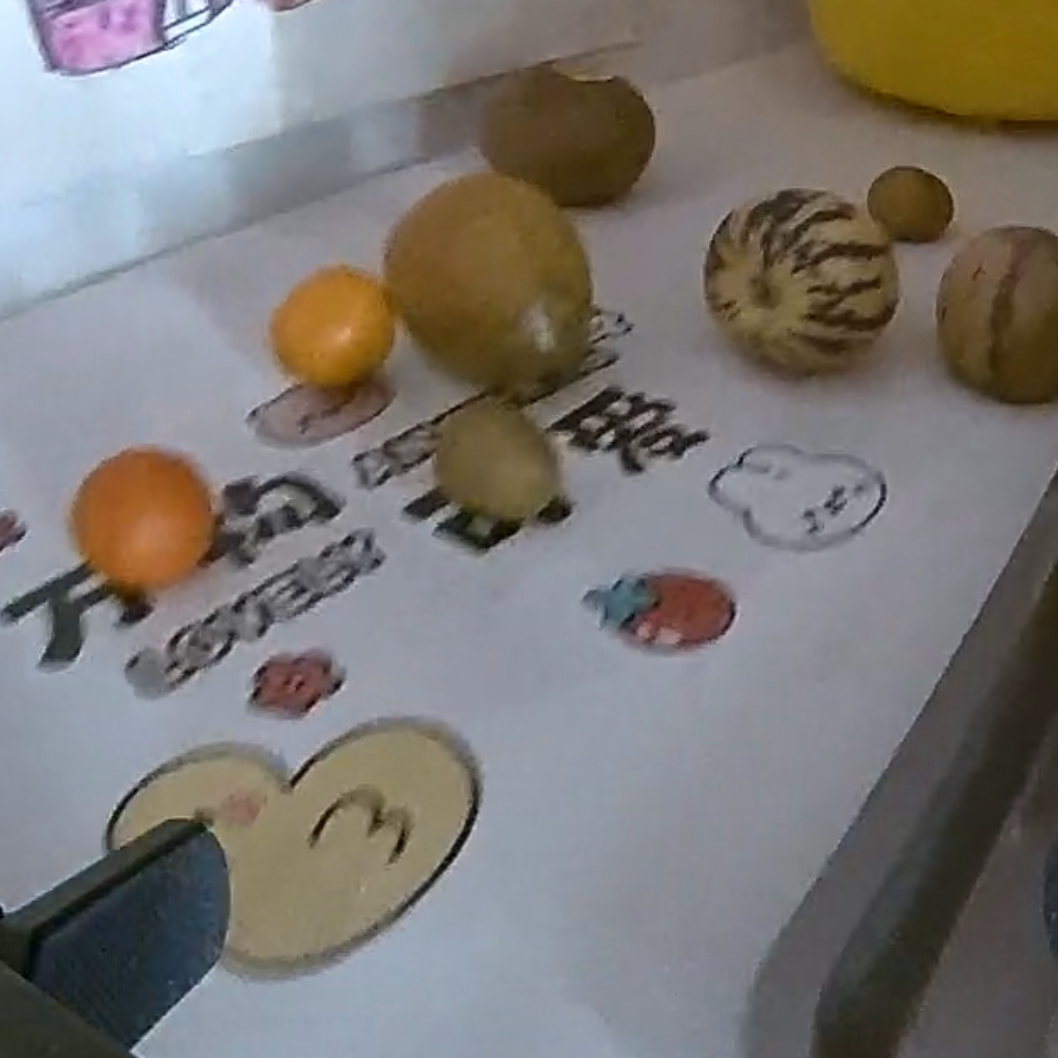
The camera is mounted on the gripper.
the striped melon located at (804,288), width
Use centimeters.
approx. 5.1 cm
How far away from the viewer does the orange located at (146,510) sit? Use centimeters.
approx. 26.9 cm
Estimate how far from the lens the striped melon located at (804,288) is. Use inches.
approx. 12.8 in
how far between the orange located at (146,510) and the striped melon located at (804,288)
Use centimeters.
approx. 17.3 cm
